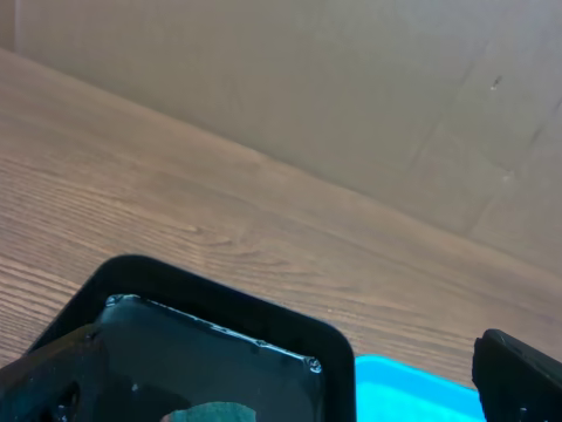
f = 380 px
Shift the hand to face the light blue plate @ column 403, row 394: how much over and up or down? Reply in plain English.
That's 9.3 centimeters right and 20.1 centimeters down.
How far away along the pointing direction is the light blue plate from the gripper fingertips? Reply in plain English.
The light blue plate: 14.4 centimeters.
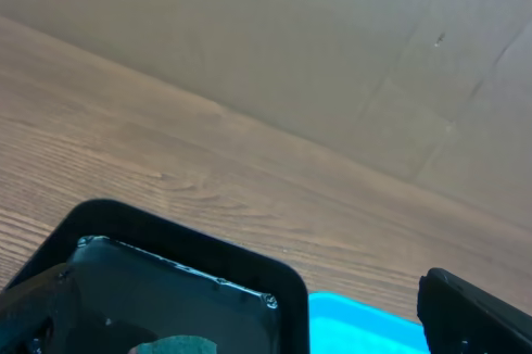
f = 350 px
Shift the hand to face the light blue plate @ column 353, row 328: how much over and up or down? Reply in plain English.
That's 9.2 centimeters right and 20.1 centimeters down.
How far away along the pointing direction is the light blue plate from the gripper fingertips? Reply in plain English.
The light blue plate: 14.4 centimeters.
